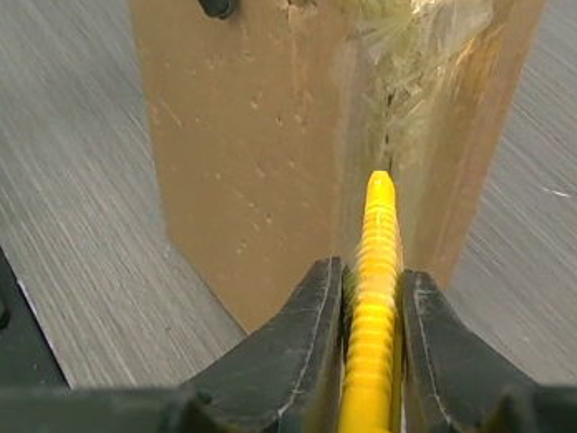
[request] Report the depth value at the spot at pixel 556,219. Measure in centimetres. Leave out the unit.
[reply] 48.2
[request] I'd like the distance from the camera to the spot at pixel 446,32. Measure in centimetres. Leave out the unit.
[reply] 17.2
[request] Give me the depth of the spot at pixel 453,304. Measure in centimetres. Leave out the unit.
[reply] 42.7
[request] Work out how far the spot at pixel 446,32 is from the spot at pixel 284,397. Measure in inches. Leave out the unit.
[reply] 4.9
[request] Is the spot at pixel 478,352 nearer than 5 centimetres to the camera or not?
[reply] No
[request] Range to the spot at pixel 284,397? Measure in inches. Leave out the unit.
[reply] 3.1
